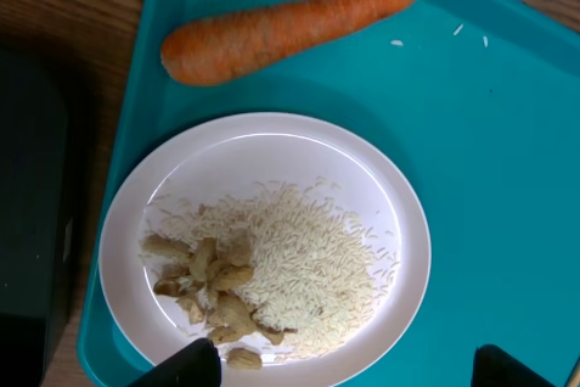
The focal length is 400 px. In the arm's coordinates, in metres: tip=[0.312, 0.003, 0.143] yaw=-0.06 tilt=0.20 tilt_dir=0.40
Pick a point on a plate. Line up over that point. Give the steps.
Plate: pixel (245, 152)
Going straight down, the gripper lands at: (302, 191)
Offset right in the picture ≈ -0.029 m
Offset up in the picture ≈ 0.023 m
Picture right, in the arm's axes = (cos(yaw), sin(yaw)) = (cos(-0.06), sin(-0.06)) = (0.998, -0.060)
Picture up, in the arm's axes = (-sin(yaw), cos(yaw)) = (0.060, 0.998)
Move = offset right · picture right + offset up · picture up = -0.029 · (0.998, -0.060) + 0.023 · (0.060, 0.998) = (-0.028, 0.025) m
Goal = tip + move = (0.312, 0.003) + (-0.028, 0.025) = (0.284, 0.028) m
Distance to move = √((-0.028)² + 0.025²) = 0.038 m
Lined up before moving (within 0.02 m)? 0.038 ≥ 0.02, so no
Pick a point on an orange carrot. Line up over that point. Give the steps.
Orange carrot: pixel (220, 48)
Going straight down, the gripper lands at: (302, 191)
Offset right in the picture ≈ -0.035 m
Offset up in the picture ≈ 0.074 m
Picture right, in the arm's axes = (cos(yaw), sin(yaw)) = (cos(-0.06), sin(-0.06)) = (0.998, -0.060)
Picture up, in the arm's axes = (-sin(yaw), cos(yaw)) = (0.060, 0.998)
Move = offset right · picture right + offset up · picture up = -0.035 · (0.998, -0.060) + 0.074 · (0.060, 0.998) = (-0.030, 0.076) m
Goal = tip + move = (0.312, 0.003) + (-0.030, 0.076) = (0.282, 0.079) m
Distance to move = √((-0.030)² + 0.076²) = 0.082 m
Lined up before moving (within 0.02 m)? 0.082 ≥ 0.02, so no
